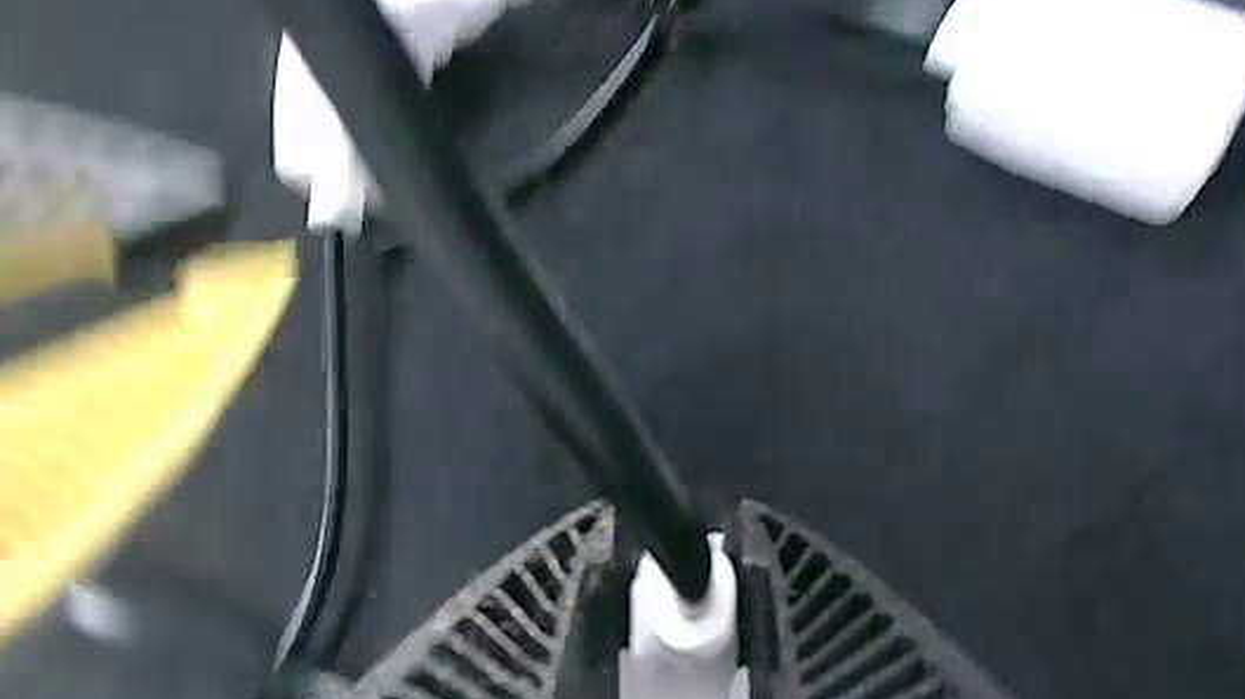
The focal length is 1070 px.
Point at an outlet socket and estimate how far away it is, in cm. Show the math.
Position in the image: (1095, 81)
Endpoints: (943, 21), (1233, 132)
Apparent span = sqrt((1233 - 943)**2 + (132 - 21)**2) = 311 px
Actual span ~ 5.7 cm
Depth = focal length * actual span / apparent span = 1070 * 5.7 / 311 = 19.6 cm
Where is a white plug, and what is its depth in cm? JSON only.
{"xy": [686, 688], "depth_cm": 11.8}
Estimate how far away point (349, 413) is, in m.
0.233
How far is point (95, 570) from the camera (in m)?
0.238
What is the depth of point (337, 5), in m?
0.067
